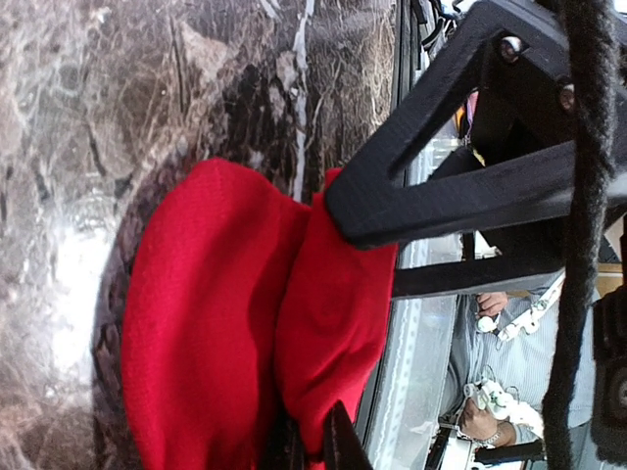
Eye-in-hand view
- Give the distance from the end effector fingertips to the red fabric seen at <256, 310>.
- 4.0cm
